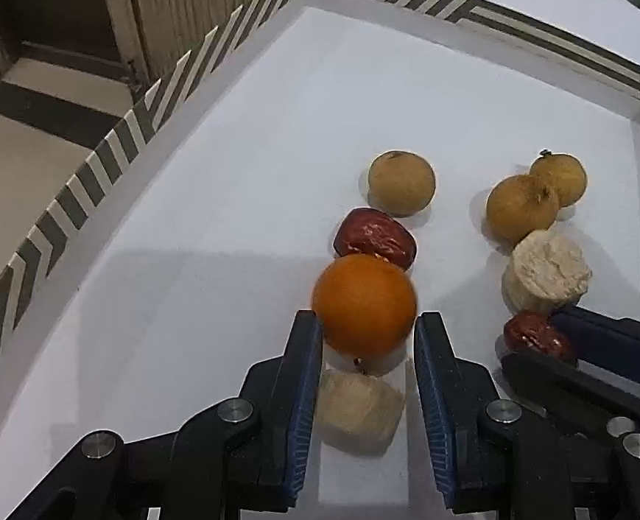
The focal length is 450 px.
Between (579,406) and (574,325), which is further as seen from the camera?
(574,325)

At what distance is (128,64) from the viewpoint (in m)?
1.089

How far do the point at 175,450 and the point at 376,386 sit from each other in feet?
0.212

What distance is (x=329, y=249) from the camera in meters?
0.164

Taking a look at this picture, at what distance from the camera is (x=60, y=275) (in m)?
0.140

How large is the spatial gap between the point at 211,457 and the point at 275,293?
0.284 ft

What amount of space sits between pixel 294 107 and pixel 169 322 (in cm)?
11.1

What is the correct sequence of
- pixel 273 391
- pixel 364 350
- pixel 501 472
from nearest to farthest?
1. pixel 501 472
2. pixel 273 391
3. pixel 364 350

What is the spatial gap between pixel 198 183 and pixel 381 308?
95mm

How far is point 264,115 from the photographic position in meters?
0.195

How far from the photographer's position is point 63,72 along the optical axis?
133.0cm

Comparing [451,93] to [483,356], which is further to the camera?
[451,93]

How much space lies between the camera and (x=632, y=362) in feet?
0.373

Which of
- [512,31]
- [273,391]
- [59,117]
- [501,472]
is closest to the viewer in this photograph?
[501,472]

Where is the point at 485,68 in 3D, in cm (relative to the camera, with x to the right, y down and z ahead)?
(9.0, -10.5, 22.2)

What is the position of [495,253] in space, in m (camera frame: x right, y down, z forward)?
(0.067, -0.002, 0.166)

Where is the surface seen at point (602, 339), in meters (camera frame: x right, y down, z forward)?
(0.088, 0.027, 0.122)

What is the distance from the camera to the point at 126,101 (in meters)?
1.257

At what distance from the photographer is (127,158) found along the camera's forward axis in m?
0.155

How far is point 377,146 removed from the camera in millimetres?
190

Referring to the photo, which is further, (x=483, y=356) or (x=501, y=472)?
(x=483, y=356)

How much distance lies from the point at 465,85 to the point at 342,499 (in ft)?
0.648

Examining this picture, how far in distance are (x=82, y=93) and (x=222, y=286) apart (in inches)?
57.52
